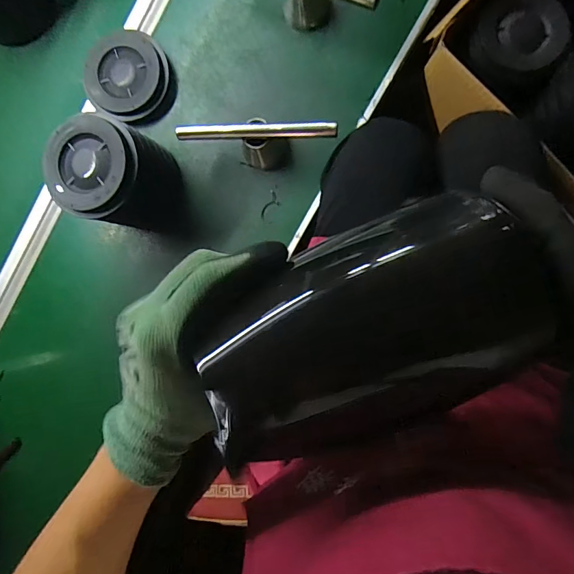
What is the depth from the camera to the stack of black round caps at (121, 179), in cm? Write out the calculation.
Opposite edges: (43, 174), (182, 174)
Real size across the view ≈ 18.0 cm
Size in the image = 182 − 43 = 139 px
Focal length ≈ 420 px
Distance = focal length × real size ÷ size in the image = 420 × 18.0 ÷ 139 = 54.4 cm
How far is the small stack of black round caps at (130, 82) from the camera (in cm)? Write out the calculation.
Opposite edges: (129, 30), (129, 124)
Real size across the view ≈ 13.2 cm
Size in the image = 124 − 30 = 94 px
Distance = focal length × real size ÷ size in the image = 420 × 13.2 ÷ 94 = 59.0 cm
